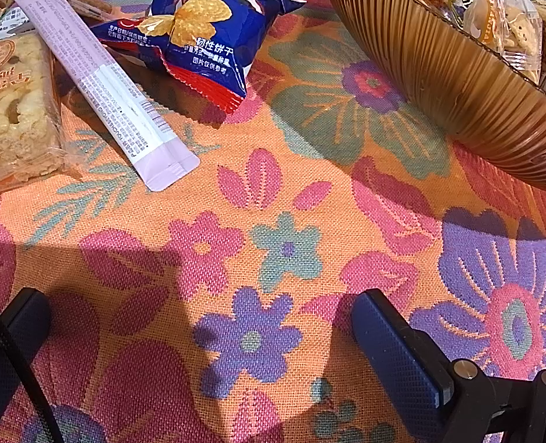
| the long pale lilac stick sachet located at (x=99, y=80) camera depth | 128 mm |
| the spot at pixel (x=195, y=119) vs the spot at pixel (x=45, y=114) closest | The spot at pixel (x=45, y=114) |
| the spot at pixel (x=249, y=99) range from camera | 166 mm |
| the spot at pixel (x=159, y=272) camera depth | 115 mm |
| how much farther the spot at pixel (x=395, y=226) is than the spot at pixel (x=447, y=96) | 22 mm |
| viewer distance to the spot at pixel (x=361, y=372) | 109 mm |
